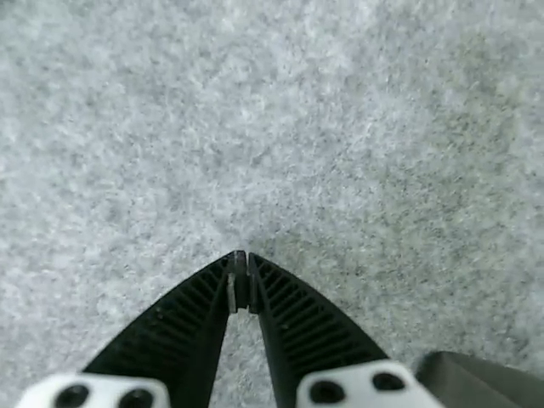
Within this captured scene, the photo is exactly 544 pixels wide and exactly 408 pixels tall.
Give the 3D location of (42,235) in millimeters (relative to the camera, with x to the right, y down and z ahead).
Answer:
(-73, 12, 130)

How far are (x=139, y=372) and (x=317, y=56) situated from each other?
103 millimetres

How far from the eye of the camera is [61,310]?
0.135 m

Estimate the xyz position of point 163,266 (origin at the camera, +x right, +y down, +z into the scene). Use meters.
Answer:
(-0.034, 0.023, 0.135)

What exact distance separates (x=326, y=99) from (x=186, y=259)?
73mm

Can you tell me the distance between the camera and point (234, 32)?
0.122 m

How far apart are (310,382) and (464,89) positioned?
0.362 ft

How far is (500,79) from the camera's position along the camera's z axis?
0.133 m

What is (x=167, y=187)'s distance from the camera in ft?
0.425

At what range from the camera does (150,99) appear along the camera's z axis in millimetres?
124

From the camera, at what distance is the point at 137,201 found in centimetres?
13.0

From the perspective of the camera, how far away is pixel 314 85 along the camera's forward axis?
5.02 inches

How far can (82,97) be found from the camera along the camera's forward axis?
12.3 centimetres

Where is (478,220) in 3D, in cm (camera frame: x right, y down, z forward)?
(7.9, 0.8, 14.2)

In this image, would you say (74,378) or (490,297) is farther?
(490,297)

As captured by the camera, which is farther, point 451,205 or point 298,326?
point 451,205

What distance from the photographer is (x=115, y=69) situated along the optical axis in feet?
0.399

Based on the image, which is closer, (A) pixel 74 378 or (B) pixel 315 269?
(A) pixel 74 378

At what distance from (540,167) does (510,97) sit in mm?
28

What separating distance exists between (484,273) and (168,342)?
12.0 centimetres

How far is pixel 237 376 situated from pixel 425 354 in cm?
7.3
